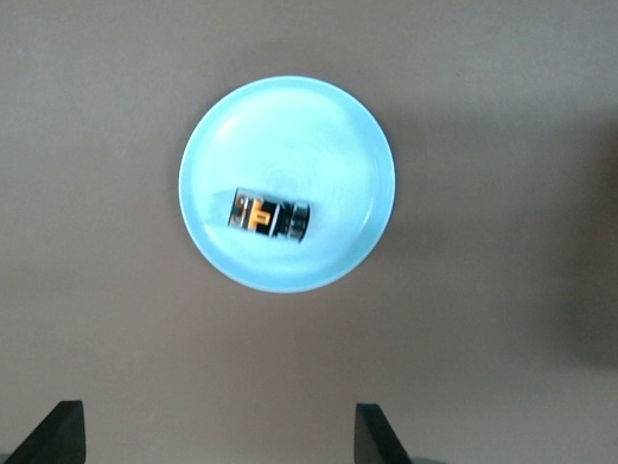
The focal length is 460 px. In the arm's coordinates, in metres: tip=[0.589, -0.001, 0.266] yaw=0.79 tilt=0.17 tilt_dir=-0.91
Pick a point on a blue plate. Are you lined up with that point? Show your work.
Blue plate: pixel (290, 139)
Spot straight below the gripper: (242, 247)
Gap right in the picture ≈ 0.043 m
Gap up in the picture ≈ 0.096 m
Picture right, in the arm's axes = (cos(yaw), sin(yaw)) = (cos(0.79), sin(0.79)) = (0.704, 0.710)
Picture up, in the arm's axes = (-sin(yaw), cos(yaw)) = (-0.710, 0.704)
Move = gap right * picture right + gap up * picture up = 0.043 * (0.704, 0.710) + 0.096 * (-0.710, 0.704) = (-0.038, 0.098) m
Target = tip + move = (0.589, -0.001) + (-0.038, 0.098) = (0.551, 0.097) m
Distance to move = sqrt((-0.038)^2 + 0.098^2) = 0.105 m
Lined up (within 0.02 m)? 0.105 >= 0.02, so no
